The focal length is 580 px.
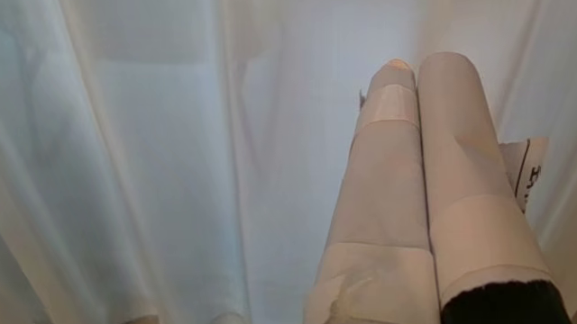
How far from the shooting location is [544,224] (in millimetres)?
673

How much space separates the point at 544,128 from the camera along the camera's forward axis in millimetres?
600

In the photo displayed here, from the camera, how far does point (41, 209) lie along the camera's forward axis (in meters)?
0.896

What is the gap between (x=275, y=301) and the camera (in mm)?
1011

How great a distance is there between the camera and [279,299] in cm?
100.1

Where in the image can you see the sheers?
(105,104)

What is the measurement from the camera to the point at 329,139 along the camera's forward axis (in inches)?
27.78

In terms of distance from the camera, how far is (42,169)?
0.861 metres
